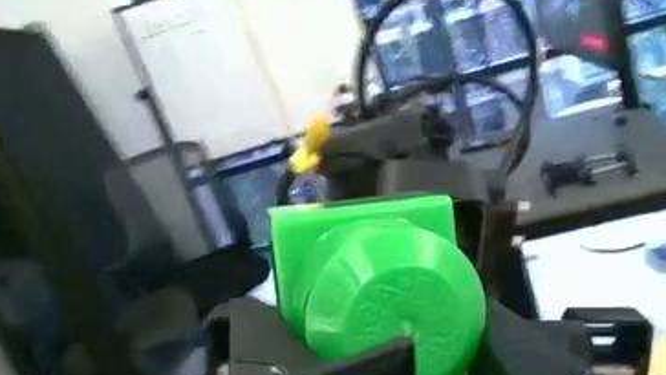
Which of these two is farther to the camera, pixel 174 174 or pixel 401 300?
pixel 174 174

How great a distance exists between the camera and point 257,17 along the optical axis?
10.287 ft

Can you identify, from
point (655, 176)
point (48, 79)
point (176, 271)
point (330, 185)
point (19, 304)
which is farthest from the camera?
point (48, 79)

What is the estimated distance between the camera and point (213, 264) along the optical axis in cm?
268.5

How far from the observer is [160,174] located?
8.923 feet

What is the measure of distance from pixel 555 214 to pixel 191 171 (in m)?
2.14

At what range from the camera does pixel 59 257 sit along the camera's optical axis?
0.61m

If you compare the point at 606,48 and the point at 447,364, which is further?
the point at 606,48

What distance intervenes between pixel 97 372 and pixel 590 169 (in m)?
0.79

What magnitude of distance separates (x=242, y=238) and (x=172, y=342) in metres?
0.84

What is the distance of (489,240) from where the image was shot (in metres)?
0.24

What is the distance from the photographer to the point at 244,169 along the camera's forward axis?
3377 millimetres

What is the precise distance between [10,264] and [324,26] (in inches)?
70.35

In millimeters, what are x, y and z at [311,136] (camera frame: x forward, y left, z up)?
(312, 9, 26)

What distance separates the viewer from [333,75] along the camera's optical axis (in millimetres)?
3151

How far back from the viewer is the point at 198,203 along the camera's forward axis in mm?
2826

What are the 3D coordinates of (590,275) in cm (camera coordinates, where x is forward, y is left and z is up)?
(251.8, -115.0, -39.2)

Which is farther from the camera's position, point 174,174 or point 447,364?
point 174,174

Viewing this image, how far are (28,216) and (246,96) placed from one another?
2710 millimetres

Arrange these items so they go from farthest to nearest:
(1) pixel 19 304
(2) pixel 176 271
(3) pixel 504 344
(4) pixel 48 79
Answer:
(4) pixel 48 79
(2) pixel 176 271
(1) pixel 19 304
(3) pixel 504 344

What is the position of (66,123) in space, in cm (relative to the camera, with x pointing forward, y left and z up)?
(287.7, 118.1, 28.2)

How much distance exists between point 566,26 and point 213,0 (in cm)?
241.6

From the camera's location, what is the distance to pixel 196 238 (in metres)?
2.77
